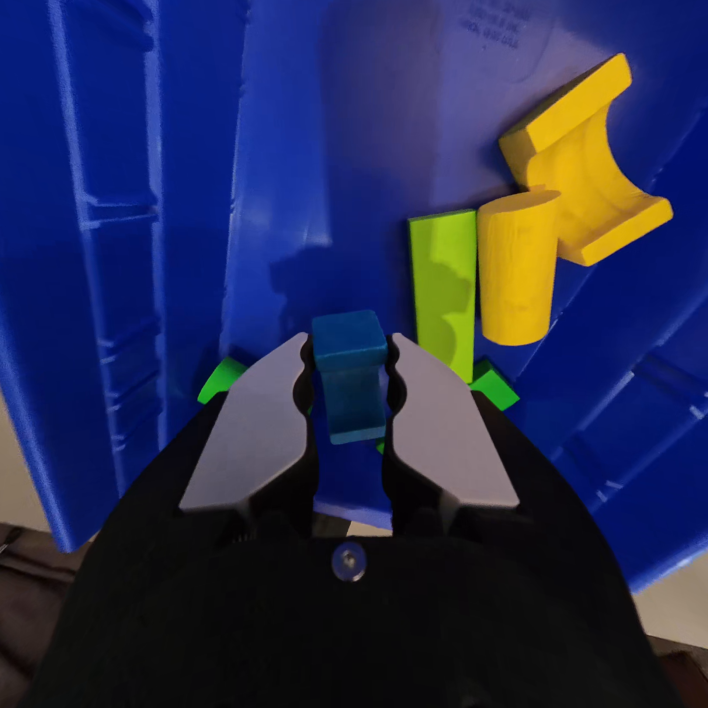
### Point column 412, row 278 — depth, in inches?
5.8 inches

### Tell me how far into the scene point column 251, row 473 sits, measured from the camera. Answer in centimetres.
6.9 centimetres

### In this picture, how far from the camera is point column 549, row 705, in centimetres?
3.7 centimetres

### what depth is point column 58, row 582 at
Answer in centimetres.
36.6 centimetres

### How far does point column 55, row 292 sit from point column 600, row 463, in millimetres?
202 millimetres

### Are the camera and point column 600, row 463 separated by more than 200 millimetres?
No

